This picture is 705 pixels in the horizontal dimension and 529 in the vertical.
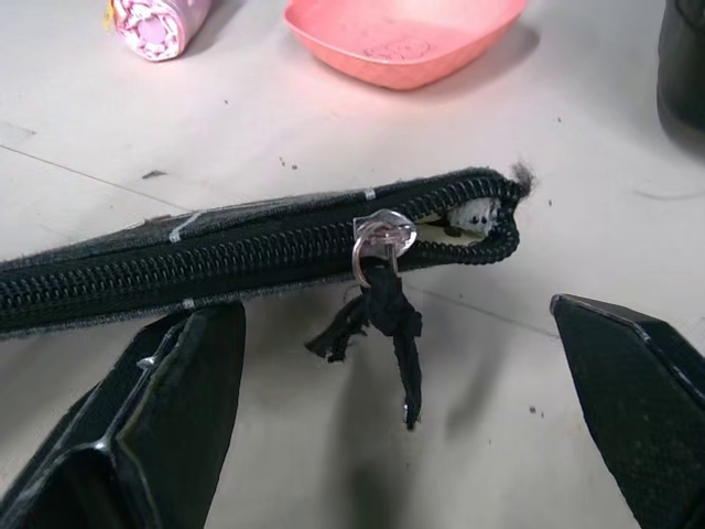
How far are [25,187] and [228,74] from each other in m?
0.14

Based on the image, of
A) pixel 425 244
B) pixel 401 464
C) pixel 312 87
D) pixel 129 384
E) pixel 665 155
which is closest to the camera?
pixel 129 384

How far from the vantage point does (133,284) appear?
0.07 meters

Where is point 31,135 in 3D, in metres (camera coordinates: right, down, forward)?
(-0.202, -0.083, 0.273)

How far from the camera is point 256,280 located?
3.07 inches

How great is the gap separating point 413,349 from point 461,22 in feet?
0.86

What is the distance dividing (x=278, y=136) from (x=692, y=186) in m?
0.20

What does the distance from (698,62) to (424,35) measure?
158 mm

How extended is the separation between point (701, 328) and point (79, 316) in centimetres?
18.2

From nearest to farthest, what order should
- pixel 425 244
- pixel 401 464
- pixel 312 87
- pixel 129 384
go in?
pixel 129 384 < pixel 425 244 < pixel 401 464 < pixel 312 87

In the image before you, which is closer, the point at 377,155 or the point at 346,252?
the point at 346,252

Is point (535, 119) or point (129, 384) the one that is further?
point (535, 119)

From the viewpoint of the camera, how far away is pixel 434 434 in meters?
0.13

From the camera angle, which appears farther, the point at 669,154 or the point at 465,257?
the point at 669,154

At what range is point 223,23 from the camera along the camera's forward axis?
0.35 meters

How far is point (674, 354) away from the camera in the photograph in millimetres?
66

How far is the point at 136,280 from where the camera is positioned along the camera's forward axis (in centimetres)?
7.1

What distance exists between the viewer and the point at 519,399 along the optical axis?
0.14m

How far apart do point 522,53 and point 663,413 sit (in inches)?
10.85

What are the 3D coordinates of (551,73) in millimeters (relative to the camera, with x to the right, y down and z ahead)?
(124, -116, 259)

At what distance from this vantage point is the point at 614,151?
0.679 feet

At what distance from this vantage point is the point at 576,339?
0.09m

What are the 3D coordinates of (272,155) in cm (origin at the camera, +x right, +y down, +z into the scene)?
(-4.0, -5.9, 23.5)
